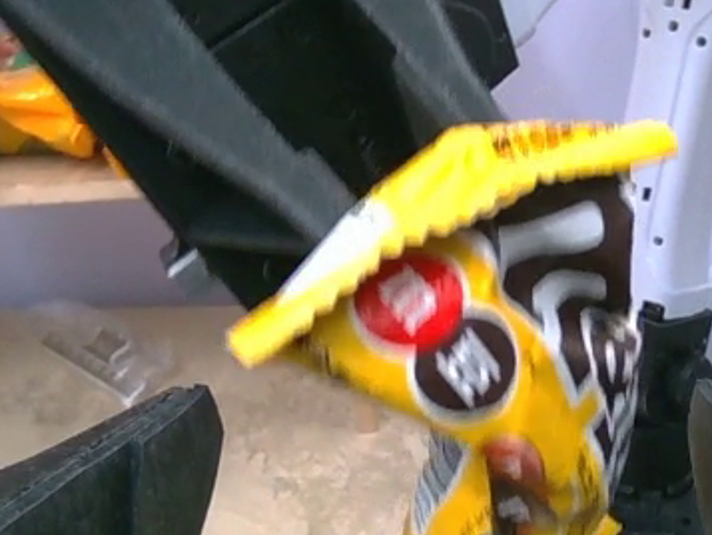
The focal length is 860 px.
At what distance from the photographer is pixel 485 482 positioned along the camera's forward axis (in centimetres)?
11.6

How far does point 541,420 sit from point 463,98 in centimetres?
5.1

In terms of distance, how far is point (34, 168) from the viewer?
0.600 meters

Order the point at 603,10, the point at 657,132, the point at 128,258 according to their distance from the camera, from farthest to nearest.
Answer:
the point at 128,258
the point at 603,10
the point at 657,132

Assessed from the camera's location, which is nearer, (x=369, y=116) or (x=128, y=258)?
(x=369, y=116)

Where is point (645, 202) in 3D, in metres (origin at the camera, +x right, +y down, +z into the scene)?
(0.157, -0.035, 0.448)

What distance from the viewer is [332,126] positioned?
0.593 ft

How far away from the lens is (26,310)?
2.876ft

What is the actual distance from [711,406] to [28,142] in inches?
22.26

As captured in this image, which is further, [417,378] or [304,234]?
[304,234]

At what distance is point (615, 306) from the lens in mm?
111

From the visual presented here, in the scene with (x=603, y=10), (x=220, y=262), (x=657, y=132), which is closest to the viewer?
(x=657, y=132)

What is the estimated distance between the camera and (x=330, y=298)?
0.089 m

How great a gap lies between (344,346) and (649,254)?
1.300 ft

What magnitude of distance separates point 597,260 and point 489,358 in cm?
2.3

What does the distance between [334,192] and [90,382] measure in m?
0.678

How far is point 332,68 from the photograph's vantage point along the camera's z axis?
17.6 cm

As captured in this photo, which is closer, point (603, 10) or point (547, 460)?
point (547, 460)

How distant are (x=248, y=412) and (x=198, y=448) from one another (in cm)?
56.1

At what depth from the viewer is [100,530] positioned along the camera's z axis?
0.110 metres

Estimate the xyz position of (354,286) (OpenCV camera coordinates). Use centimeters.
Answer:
(0.0, 0.2, 9.3)

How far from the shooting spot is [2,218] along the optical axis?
2.797ft

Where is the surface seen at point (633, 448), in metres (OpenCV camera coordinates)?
(0.172, 0.112, 0.514)
